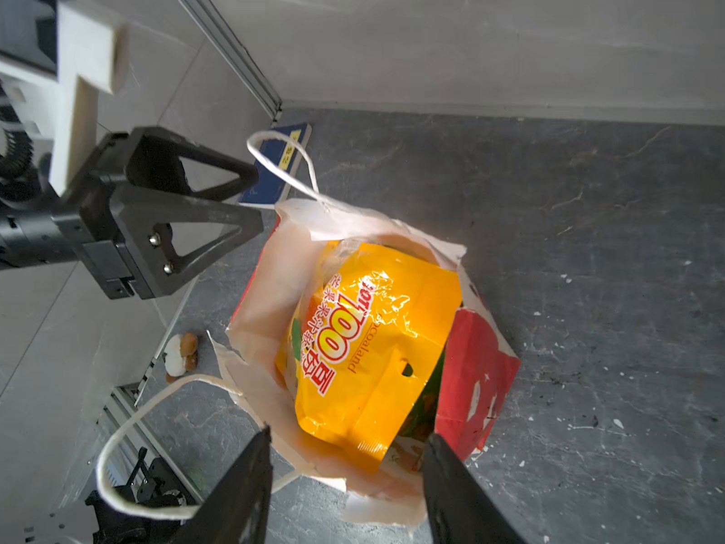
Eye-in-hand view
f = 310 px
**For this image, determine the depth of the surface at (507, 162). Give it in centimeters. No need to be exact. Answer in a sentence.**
Relative to the camera, the surface at (507, 162) sits at a depth of 46 centimeters.

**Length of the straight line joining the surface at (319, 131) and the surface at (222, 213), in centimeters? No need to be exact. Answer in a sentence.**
Measured in 3D, the distance from the surface at (319, 131) to the surface at (222, 213) is 52 centimeters.

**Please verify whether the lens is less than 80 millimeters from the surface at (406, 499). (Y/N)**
N

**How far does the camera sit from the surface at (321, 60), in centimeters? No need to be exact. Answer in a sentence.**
The surface at (321, 60) is at a depth of 59 centimeters.

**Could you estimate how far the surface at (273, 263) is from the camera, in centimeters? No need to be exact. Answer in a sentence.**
Relative to the camera, the surface at (273, 263) sits at a depth of 28 centimeters.

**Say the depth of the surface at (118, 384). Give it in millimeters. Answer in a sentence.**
Looking through the camera, the surface at (118, 384) is about 648 millimeters away.

